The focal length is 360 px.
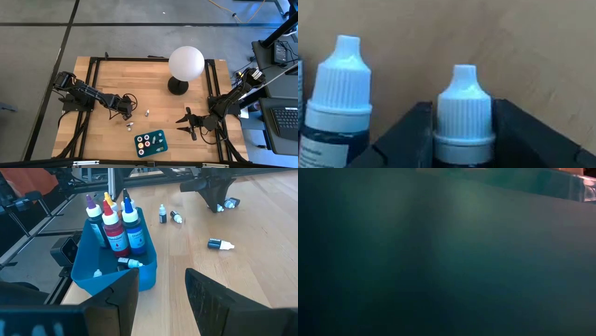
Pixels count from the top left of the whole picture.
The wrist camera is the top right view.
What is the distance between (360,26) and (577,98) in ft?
0.209

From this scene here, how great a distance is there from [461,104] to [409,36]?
0.081 feet

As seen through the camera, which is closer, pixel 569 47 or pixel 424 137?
pixel 424 137

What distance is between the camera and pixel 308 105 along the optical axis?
8.6 cm

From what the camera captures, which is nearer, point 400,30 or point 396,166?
point 396,166

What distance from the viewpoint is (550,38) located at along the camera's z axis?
0.102 m

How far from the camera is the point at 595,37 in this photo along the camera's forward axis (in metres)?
0.104

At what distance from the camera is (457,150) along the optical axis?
3.51 inches

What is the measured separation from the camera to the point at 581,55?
104 mm

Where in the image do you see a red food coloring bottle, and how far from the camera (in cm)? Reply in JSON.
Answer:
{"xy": [460, 157], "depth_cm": 8.9}

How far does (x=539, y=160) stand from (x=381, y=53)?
0.165ft

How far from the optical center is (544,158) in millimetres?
72

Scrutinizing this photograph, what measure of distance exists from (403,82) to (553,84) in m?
0.042

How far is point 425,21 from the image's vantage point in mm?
99

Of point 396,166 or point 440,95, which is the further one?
point 440,95

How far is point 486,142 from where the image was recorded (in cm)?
9.1

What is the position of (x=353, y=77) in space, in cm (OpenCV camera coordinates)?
(-2.3, -0.2, 8.7)

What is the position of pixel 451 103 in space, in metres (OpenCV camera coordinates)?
(0.001, 0.005, 0.090)
